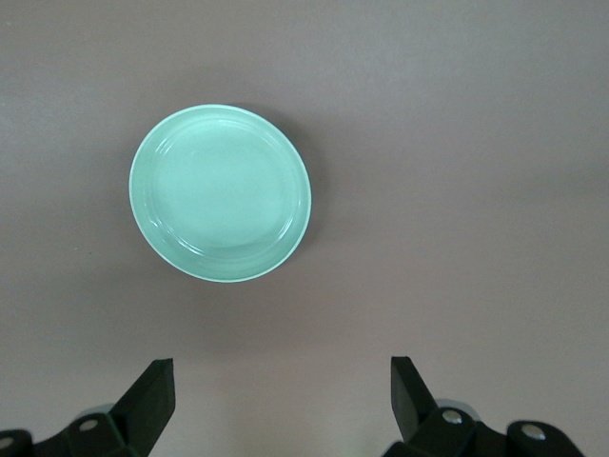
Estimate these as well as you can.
> What's the depth to the mint green plate in centimetres? Roughly is fine.
42
> How far is the spot at pixel 305,285 from where the picture was taken in centimetres? Roughly is fine.
46
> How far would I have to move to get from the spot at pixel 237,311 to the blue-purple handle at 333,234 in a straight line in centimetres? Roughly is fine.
not found
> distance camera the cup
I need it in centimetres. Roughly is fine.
not in the image
